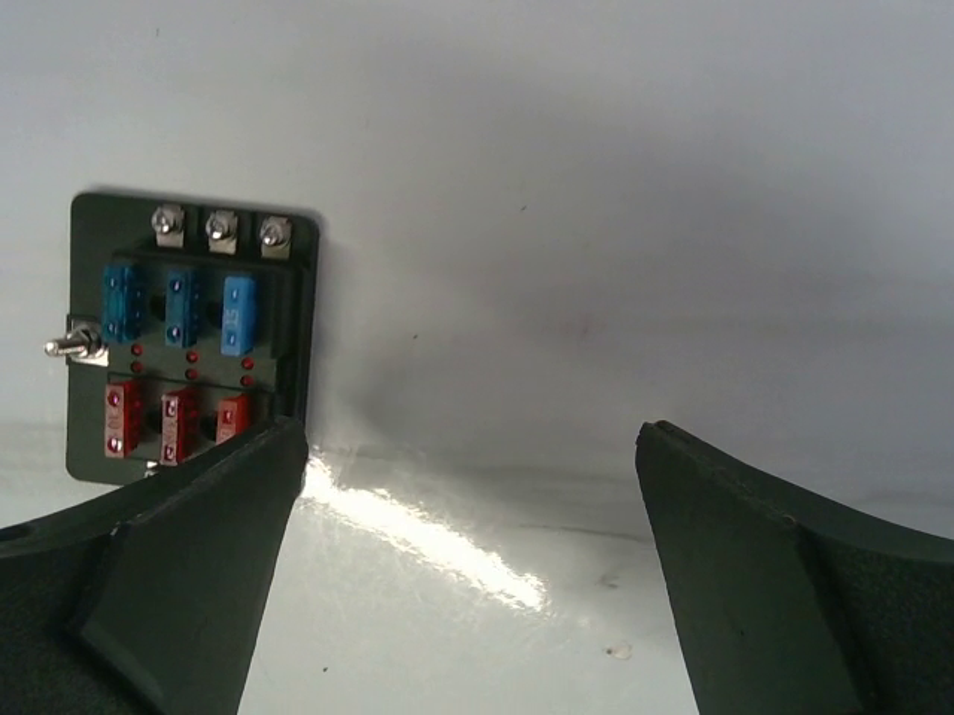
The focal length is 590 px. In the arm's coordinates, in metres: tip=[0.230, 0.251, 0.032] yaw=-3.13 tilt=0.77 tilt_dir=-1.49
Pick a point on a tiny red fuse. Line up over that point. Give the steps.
Tiny red fuse: at (181, 413)
Going straight down, the gripper lands at: (467, 414)
Gap right in the picture ≈ -0.075 m
Gap up in the picture ≈ 0.003 m
Picture right, in the arm's axes = (cos(yaw), sin(yaw)) = (cos(-3.13), sin(-3.13)) = (-1.000, -0.012)
Picture up, in the arm's axes = (-sin(yaw), cos(yaw)) = (0.012, -1.000)
Move = gap right × picture right + gap up × picture up = -0.075 × (-1.000, -0.012) + 0.003 × (0.012, -1.000) = (0.075, -0.002) m
Goal = tip + move = (0.230, 0.251) + (0.075, -0.002) = (0.305, 0.249) m
Length of the move = √(0.075² + (-0.002)²) = 0.075 m
Already lined up (within 0.02 m)? 0.075 ≥ 0.02, so no
